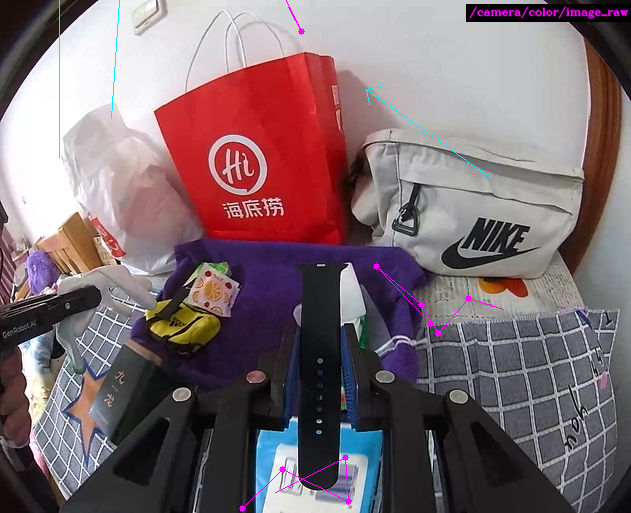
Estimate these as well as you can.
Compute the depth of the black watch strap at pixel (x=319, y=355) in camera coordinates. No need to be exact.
4 in

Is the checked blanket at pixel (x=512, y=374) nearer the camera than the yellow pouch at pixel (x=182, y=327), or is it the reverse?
the checked blanket

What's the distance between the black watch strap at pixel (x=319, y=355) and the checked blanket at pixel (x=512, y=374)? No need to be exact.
9 in

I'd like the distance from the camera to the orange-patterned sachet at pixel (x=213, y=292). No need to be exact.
12 in

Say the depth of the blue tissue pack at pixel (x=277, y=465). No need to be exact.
5 in

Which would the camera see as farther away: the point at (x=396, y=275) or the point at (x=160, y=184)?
the point at (x=160, y=184)

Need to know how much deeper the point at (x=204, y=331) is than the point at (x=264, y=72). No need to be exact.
2 in

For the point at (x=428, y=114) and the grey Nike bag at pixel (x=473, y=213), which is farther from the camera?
the point at (x=428, y=114)

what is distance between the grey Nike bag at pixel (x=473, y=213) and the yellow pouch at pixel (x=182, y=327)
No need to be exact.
14 in

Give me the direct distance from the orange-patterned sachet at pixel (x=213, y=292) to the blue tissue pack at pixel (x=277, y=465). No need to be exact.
9 in

